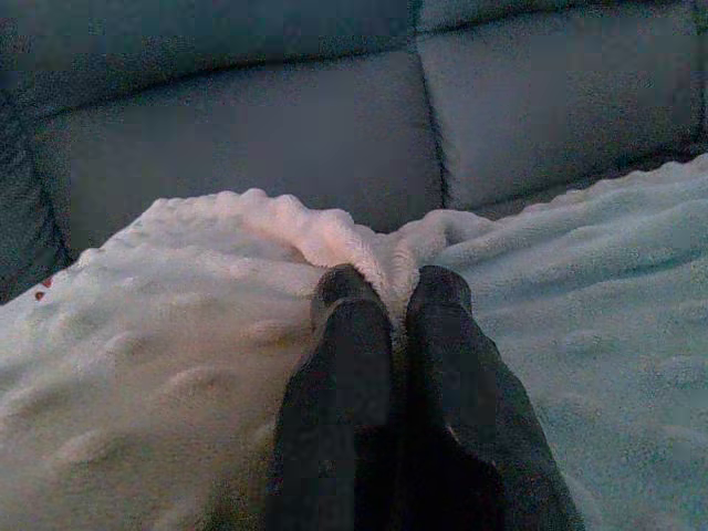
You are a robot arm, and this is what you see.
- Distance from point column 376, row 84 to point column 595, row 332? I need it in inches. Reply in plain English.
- The distance of point column 595, row 332 from point column 376, row 84 is about 23.4 inches.
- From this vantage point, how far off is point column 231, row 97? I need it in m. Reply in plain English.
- The camera is separated from point column 231, row 97 by 0.570 meters.
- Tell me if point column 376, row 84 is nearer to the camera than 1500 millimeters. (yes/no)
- yes
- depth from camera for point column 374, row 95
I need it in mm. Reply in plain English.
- The depth of point column 374, row 95 is 631 millimeters.
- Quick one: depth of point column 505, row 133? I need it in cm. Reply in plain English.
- Point column 505, row 133 sits 68.5 centimeters from the camera.
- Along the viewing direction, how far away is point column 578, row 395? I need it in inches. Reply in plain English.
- Relative to the camera, point column 578, row 395 sits at a depth of 3.3 inches.
